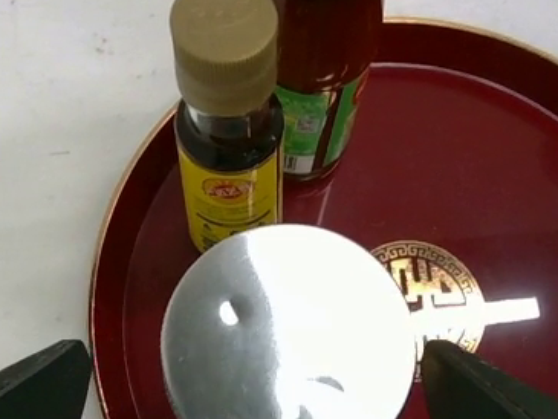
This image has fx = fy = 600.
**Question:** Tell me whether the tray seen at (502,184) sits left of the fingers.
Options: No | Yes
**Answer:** No

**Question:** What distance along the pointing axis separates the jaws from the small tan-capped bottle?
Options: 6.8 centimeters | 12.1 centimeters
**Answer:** 6.8 centimeters

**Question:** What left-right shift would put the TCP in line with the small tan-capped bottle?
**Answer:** 0.8 centimeters to the left

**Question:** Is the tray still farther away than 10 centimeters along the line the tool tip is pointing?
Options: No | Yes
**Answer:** Yes

